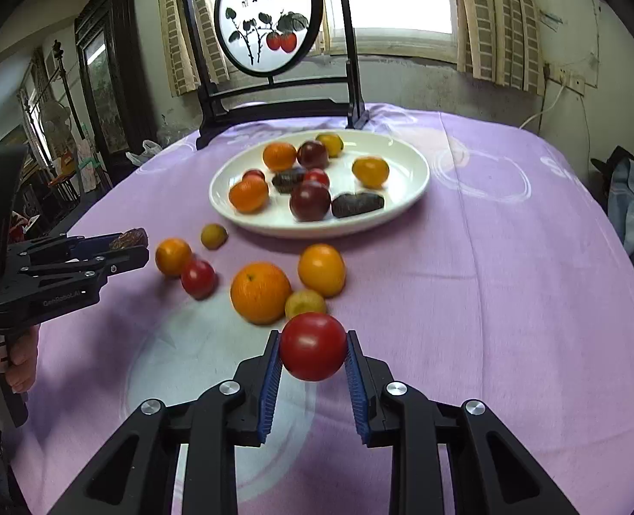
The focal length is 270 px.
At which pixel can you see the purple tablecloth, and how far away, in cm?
[506, 280], 18.4 cm

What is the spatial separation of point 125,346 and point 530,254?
15.25 inches

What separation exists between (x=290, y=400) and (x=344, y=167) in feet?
0.939

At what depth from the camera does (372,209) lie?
22.4 cm

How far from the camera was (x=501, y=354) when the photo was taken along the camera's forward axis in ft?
0.465

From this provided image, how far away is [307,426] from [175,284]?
178mm

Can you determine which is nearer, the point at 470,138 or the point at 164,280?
the point at 164,280

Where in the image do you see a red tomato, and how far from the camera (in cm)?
(313, 346), 9.9 cm

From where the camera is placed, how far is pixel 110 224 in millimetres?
334

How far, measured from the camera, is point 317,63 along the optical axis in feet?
2.932

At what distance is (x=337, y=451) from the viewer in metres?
0.120

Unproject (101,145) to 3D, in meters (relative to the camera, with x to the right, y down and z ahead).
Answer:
(-1.498, -0.813, 1.273)

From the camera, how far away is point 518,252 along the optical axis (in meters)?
0.201

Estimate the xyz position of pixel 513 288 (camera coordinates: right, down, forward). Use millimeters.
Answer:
(165, 24, 177)

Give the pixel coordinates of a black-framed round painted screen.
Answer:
(270, 26)

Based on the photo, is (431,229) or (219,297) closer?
(219,297)

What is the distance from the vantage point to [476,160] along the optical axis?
0.322m

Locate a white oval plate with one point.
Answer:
(403, 194)

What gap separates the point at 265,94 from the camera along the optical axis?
1.062m

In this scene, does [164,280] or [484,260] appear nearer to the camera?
[484,260]

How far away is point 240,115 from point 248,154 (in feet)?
0.833
